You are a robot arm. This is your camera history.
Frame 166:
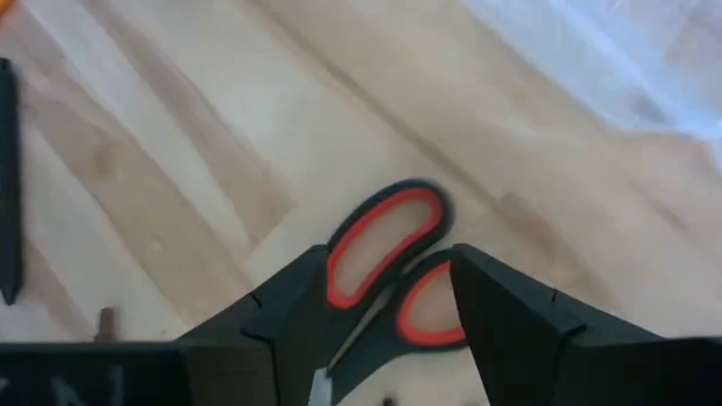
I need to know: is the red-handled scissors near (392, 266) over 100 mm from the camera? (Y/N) Y
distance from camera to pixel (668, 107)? 150 mm
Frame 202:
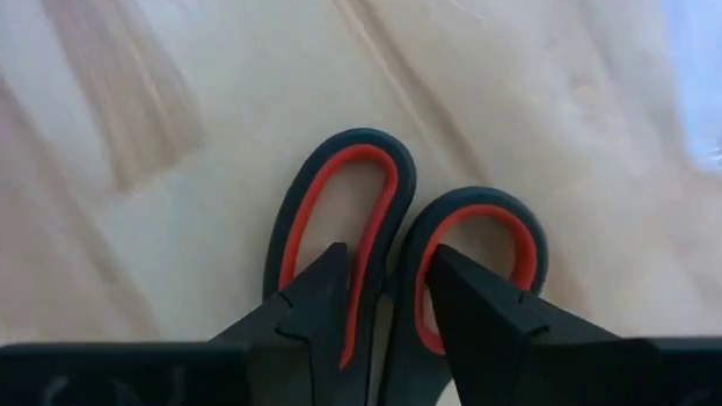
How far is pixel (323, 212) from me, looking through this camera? 91 mm
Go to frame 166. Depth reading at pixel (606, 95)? 155 mm
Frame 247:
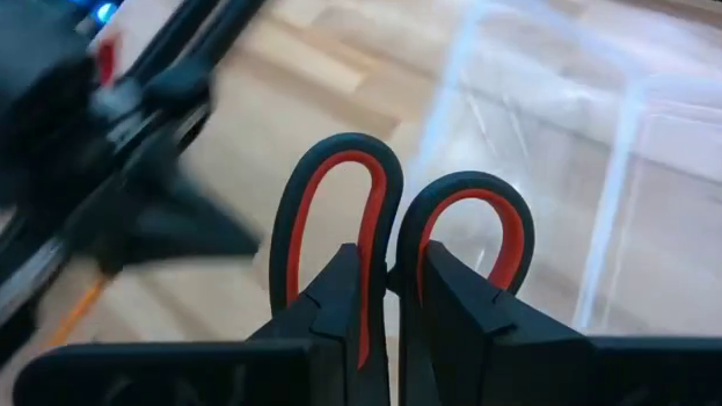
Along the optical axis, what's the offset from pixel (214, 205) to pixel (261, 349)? -189 mm
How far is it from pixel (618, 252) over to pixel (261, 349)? 271 mm
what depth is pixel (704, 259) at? 227 mm
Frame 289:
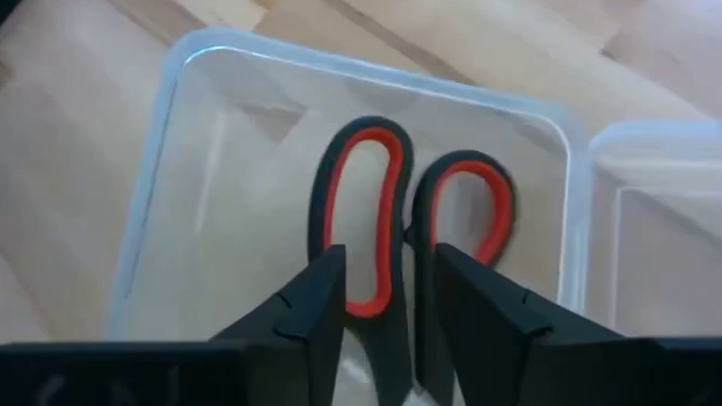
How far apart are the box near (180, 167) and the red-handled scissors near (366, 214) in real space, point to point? 100 mm
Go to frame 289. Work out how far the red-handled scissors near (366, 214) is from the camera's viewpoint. 158 mm
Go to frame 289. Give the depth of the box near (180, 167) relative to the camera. 189 mm
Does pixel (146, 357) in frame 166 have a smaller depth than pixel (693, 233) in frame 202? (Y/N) Y
